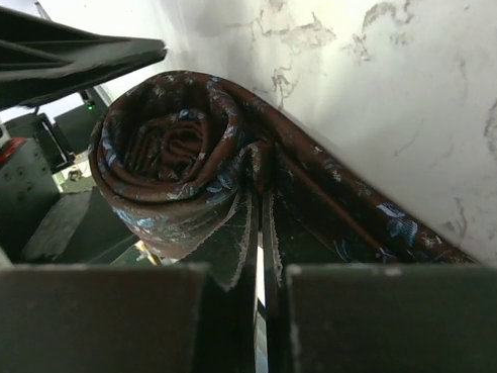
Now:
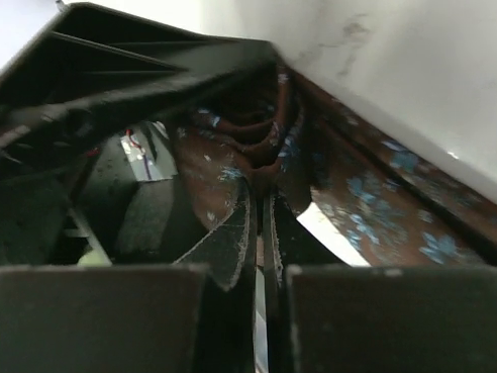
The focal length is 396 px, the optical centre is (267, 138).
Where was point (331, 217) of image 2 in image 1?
hidden
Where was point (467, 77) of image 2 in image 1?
[375, 140]
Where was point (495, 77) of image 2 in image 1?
[398, 144]
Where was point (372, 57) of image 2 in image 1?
[296, 107]
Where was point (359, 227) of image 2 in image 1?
hidden
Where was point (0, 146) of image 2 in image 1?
out of view
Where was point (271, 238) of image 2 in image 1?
on the gripper
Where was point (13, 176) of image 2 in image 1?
moved
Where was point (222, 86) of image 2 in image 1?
moved
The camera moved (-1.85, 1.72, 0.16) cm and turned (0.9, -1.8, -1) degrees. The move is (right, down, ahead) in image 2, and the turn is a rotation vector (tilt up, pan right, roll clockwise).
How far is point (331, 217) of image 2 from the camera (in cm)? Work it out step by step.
In image 1: hidden, so can't triangulate
Estimated depth ≈ 17.8 cm
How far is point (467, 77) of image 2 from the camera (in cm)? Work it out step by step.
In image 1: (375, 140)
Lens distortion: small
Corrected for the turn = (375, 140) rotated by (-0.9, 1.8, 1) degrees = (388, 148)
Disparity in x = 388 - 467 = -79 px
Pixels from centre = 388 - 267 = 121 px
Depth = (focal length · move right - pixels from centre · move ahead) / disparity = (396 · (-1.85) - 121 · 0.16) / (-79) = (-732.6 - 19.36) / (-79) = -751.96 / (-79) = 9.5 cm
